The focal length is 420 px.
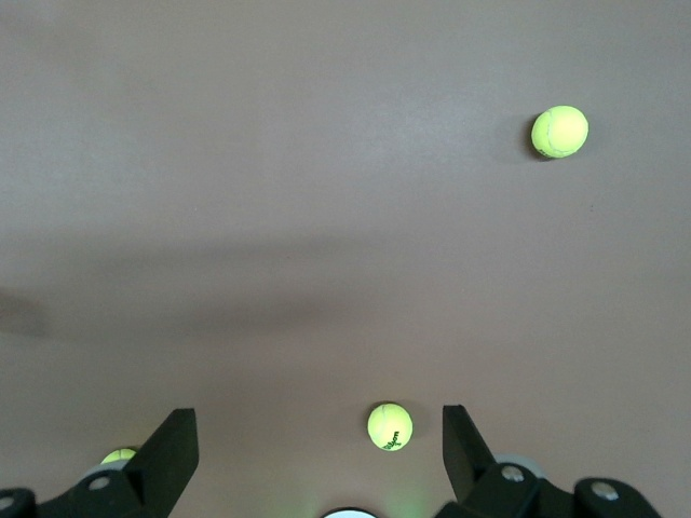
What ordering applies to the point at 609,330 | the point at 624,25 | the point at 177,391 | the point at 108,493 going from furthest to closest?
the point at 177,391
the point at 609,330
the point at 624,25
the point at 108,493

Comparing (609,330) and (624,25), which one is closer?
(624,25)

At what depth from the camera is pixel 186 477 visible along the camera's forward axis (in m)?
0.140

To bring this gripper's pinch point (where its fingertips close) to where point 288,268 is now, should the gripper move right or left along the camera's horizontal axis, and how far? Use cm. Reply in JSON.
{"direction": "left", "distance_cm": 7.9}

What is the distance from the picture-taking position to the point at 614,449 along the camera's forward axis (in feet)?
2.223

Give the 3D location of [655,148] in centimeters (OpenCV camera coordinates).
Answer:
(43.0, -15.7, 57.9)

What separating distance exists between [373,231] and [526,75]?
0.300m

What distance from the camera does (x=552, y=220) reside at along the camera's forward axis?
605 mm

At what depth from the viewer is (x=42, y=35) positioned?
575 mm

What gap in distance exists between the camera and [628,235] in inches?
23.81

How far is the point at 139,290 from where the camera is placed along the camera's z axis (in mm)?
648

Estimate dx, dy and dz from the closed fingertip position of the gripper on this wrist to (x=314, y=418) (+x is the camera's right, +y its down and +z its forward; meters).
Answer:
(-0.044, 0.198, 0.519)

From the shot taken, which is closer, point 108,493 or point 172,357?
point 108,493

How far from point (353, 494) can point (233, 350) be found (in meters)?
0.326

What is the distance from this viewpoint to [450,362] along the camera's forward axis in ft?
2.148

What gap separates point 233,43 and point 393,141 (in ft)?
0.845

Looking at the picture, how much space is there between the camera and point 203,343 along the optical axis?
663mm

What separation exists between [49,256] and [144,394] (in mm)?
264

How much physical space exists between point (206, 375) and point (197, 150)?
0.352 metres

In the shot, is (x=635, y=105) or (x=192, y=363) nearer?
(x=635, y=105)

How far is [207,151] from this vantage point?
60.1cm

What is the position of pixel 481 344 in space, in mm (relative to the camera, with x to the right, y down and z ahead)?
(206, 131, 648)

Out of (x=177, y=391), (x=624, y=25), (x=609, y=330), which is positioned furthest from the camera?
(x=177, y=391)

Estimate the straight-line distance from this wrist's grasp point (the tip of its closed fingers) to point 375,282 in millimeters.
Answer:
473

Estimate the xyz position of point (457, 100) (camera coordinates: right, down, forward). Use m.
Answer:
(0.151, -0.221, 0.576)

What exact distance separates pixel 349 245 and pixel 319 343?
0.537 ft

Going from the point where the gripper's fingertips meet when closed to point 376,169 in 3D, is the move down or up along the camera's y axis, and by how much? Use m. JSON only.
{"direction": "up", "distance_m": 0.190}
